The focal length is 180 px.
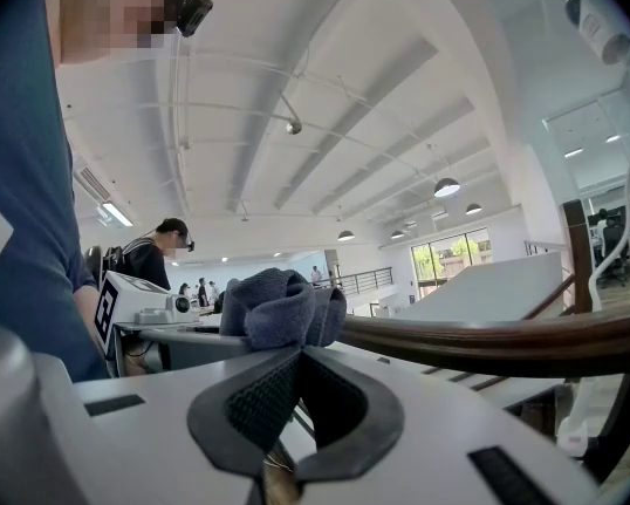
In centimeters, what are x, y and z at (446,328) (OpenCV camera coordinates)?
(22.4, 12.5, 24.8)

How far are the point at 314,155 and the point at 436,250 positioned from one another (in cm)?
506.5

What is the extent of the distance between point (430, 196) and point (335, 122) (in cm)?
410.1

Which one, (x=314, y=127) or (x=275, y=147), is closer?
(x=314, y=127)

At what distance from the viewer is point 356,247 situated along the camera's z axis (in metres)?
5.97

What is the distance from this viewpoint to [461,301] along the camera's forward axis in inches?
48.22

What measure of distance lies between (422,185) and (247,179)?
4.76 meters

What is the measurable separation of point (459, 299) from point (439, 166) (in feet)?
13.86

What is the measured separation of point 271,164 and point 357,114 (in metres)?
2.04

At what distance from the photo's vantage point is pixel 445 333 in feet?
0.79

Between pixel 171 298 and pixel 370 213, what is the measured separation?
6.22m

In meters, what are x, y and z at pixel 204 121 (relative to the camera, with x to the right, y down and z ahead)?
(-1.660, -2.038, 2.109)

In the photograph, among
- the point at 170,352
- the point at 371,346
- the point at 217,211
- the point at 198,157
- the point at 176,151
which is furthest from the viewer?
the point at 217,211

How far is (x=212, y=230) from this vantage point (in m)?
4.75

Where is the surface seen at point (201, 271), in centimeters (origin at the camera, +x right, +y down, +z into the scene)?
(-338.3, 53.7, 474.6)

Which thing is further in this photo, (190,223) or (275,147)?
(190,223)

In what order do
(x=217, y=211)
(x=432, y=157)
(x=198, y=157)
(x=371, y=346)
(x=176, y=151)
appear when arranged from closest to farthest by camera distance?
1. (x=371, y=346)
2. (x=176, y=151)
3. (x=198, y=157)
4. (x=432, y=157)
5. (x=217, y=211)

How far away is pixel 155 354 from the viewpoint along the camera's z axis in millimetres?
94

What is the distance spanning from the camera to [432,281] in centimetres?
562.2

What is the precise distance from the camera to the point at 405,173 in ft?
14.19

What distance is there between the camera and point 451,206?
16.648 feet

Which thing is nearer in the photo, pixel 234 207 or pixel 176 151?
pixel 176 151

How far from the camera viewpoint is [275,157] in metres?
3.48
